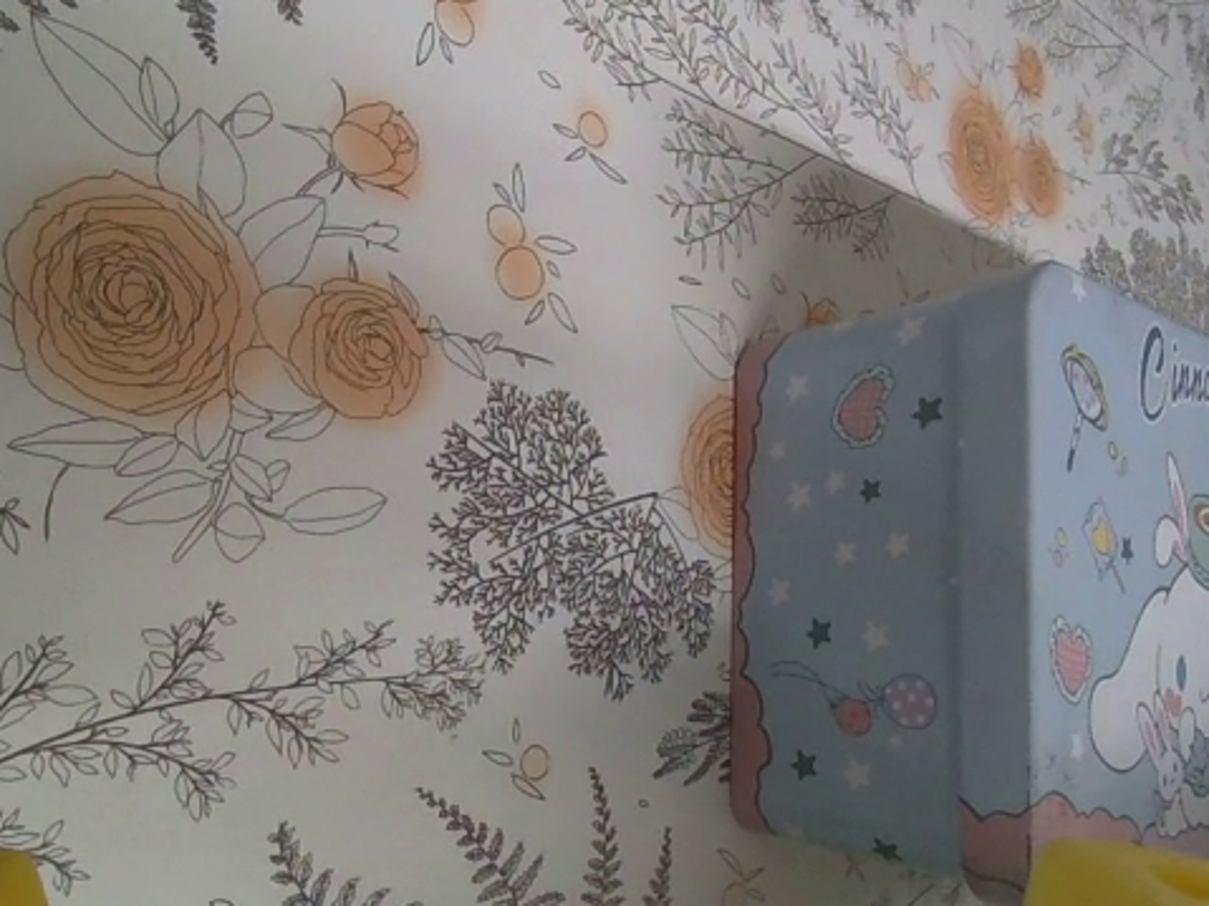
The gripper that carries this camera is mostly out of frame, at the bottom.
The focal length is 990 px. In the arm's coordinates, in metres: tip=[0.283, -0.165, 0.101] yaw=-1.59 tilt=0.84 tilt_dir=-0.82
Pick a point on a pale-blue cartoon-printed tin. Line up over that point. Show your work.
Pale-blue cartoon-printed tin: at (1013, 579)
Where the gripper would land: (203, 780)
Offset right in the image ~ 0.127 m
Offset up in the image ~ 0.031 m
Image right, in the arm's axes = (cos(yaw), sin(yaw)) = (cos(-1.59), sin(-1.59)) = (-0.019, -1.000)
Image up, in the arm's axes = (-sin(yaw), cos(yaw)) = (1.000, -0.019)
Move = offset right * image right + offset up * image up = 0.127 * (-0.019, -1.000) + 0.031 * (1.000, -0.019) = (0.029, -0.128) m
New position = tip + move = (0.283, -0.165) + (0.029, -0.128) = (0.312, -0.293) m
Length of the move = sqrt(0.029**2 + (-0.128)**2) = 0.131 m
Lined up already (within 0.02 m)? 0.131 >= 0.02, so no
